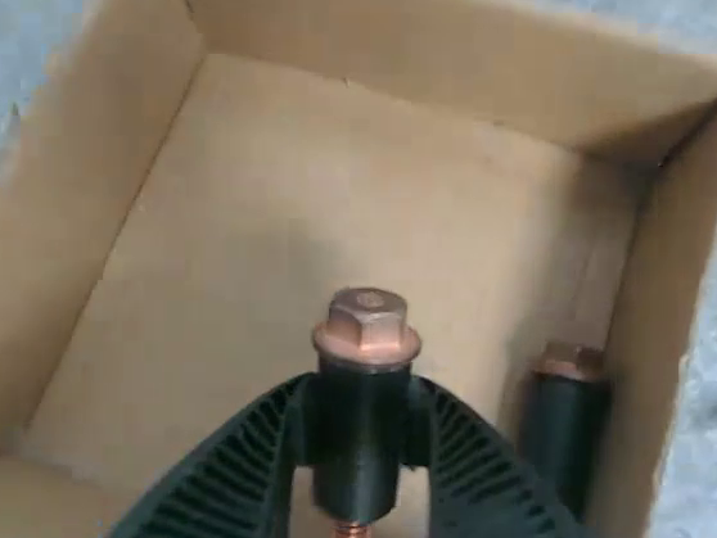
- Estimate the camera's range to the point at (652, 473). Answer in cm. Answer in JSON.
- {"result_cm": 11.6}
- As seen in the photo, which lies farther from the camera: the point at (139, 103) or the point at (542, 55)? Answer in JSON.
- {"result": "point at (139, 103)"}
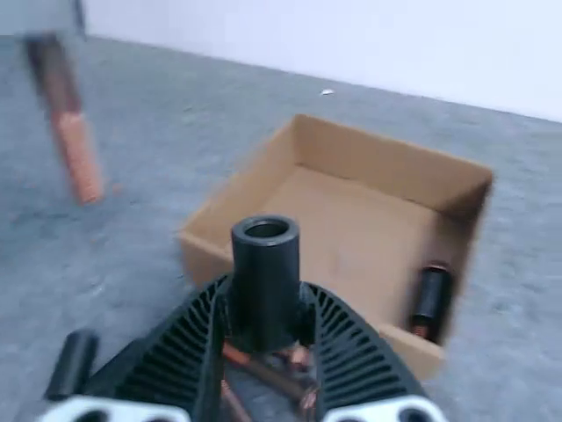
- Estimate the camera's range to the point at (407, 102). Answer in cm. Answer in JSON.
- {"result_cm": 43.0}
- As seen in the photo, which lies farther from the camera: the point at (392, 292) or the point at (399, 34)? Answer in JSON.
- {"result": "point at (399, 34)"}
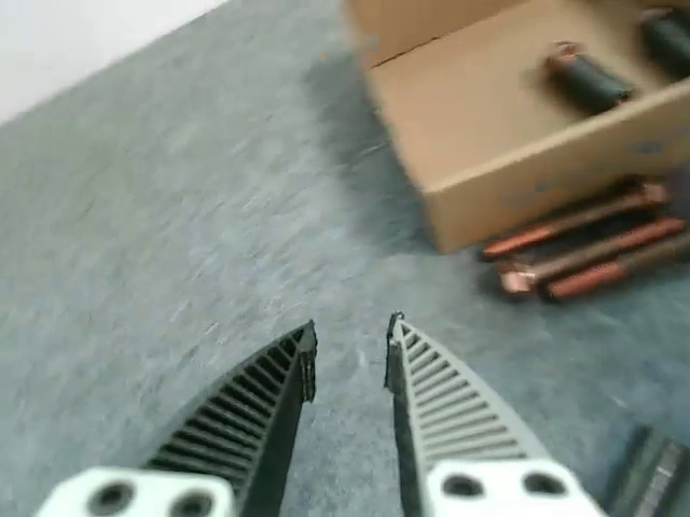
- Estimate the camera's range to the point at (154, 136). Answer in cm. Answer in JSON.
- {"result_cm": 35.1}
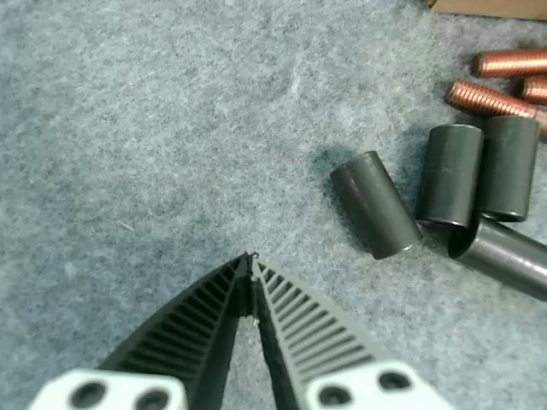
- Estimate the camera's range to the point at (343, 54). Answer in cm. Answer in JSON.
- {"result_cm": 14.6}
